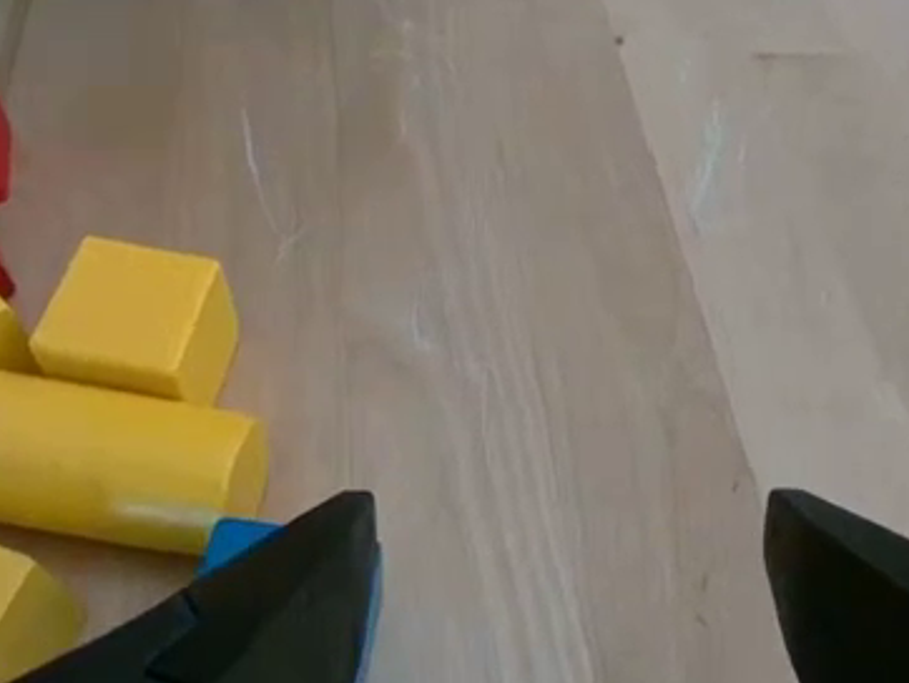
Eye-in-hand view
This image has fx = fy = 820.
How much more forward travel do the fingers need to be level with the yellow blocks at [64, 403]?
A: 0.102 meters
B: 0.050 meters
B
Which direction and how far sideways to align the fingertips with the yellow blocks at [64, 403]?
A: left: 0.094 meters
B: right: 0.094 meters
A
